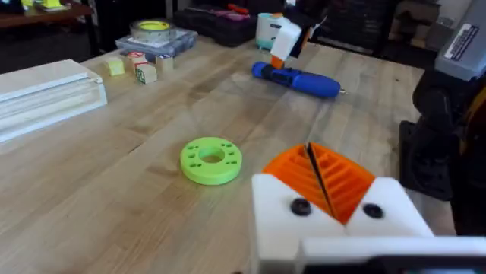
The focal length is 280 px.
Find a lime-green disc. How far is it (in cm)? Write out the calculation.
Location: (211, 158)
Edges: (180, 160), (241, 160)
Size in the image = 241 - 180 = 61 px
True size ≈ 8.6 cm
Distance from the camera = focal length × true size / size in the image = 280 × 8.6 / 61 = 39.5 cm
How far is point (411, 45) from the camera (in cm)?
181.1
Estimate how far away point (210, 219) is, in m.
0.333
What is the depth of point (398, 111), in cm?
60.3
